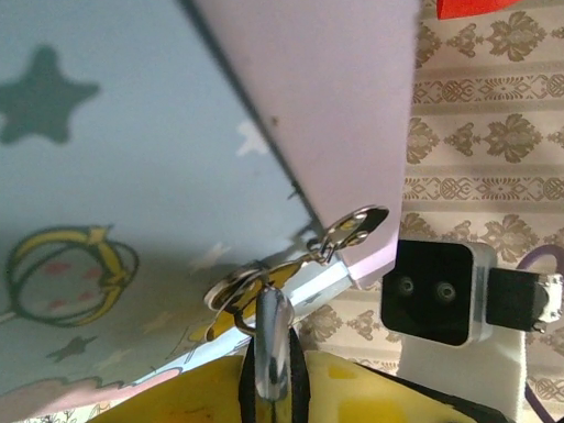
Distance between the surface at (438, 25) and the surface at (512, 375) please
I need it in m.
Answer: 0.59 m.
The surface at (371, 396) is how far from the surface at (433, 82)? I need it in m.
Answer: 0.64 m.
Depth reading at the surface at (371, 396)? I need it in m.
Answer: 0.07 m.
How far is the surface at (433, 82) from me, looking through this camera? I need it in m.
Answer: 0.63 m.
How far from the camera would you say the surface at (421, 253) is? I need it in m.
Answer: 0.18 m.
Is the surface at (517, 400) located more distant from the camera compared to the surface at (463, 145)? Answer yes or no.
Answer: No.
Can you estimate how far the surface at (517, 400) is from the surface at (463, 145)? I need it in m.
Answer: 0.52 m.
Please identify which of the surface at (438, 25) and the surface at (512, 375) is nearest the camera.
Answer: The surface at (512, 375).
